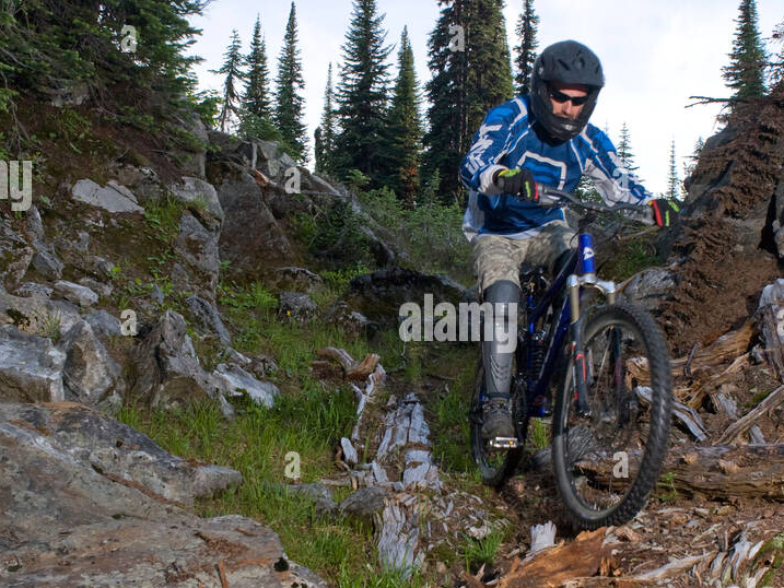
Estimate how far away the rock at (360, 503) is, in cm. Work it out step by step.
Endpoints: (345, 516), (385, 489)
Physical span ≈ 33.8 cm
Span in pixels = √((385 − 345)² + (516 − 489)²) = 48 px
Focal length ≈ 800 px
Depth = focal length × physical span / span in pixels = 800 × 33.8 / 48 = 563.3 cm
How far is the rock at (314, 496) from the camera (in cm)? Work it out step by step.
Endpoints: (289, 482), (332, 513)
Physical span ≈ 37.6 cm
Span in pixels = √((332 − 289)² + (513 − 482)²) = 53 px
Depth = focal length × physical span / span in pixels = 800 × 37.6 / 53 = 567.5 cm
